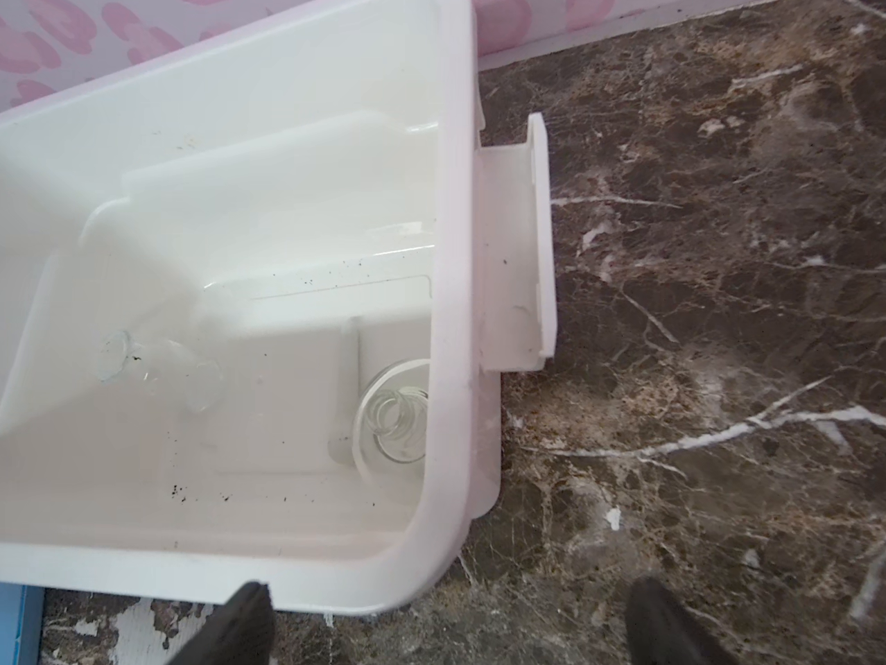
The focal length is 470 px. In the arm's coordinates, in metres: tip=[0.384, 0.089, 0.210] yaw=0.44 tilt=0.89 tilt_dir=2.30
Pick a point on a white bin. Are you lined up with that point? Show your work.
White bin: pixel (238, 225)
Where the gripper would land, going straight down: (553, 560)
Gap right in the image ≈ -0.202 m
Gap up in the image ≈ 0.214 m
Image right, in the arm's axes = (cos(yaw), sin(yaw)) = (cos(0.44), sin(0.44)) = (0.905, 0.426)
Image up, in the arm's axes = (-sin(yaw), cos(yaw)) = (-0.426, 0.905)
Move = gap right × image right + gap up × image up = -0.202 × (0.905, 0.426) + 0.214 × (-0.426, 0.905) = (-0.274, 0.108) m
New position = tip + move = (0.384, 0.089) + (-0.274, 0.108) = (0.110, 0.197) m
Distance to move = √((-0.274)² + 0.108²) = 0.295 m
Lined up (within 0.02 m)? 0.295 ≥ 0.02, so no
